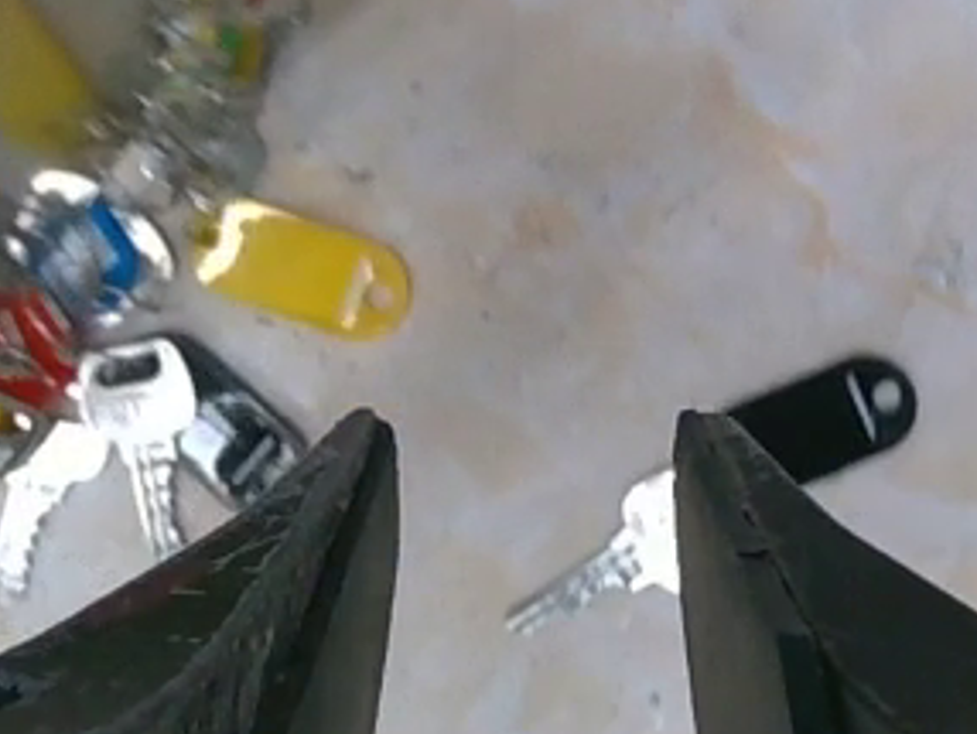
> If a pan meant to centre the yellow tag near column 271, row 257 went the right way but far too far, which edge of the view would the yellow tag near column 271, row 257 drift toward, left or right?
right
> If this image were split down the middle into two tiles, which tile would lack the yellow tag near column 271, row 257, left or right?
right
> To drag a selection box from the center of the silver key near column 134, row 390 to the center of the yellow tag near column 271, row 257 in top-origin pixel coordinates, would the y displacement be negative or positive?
negative
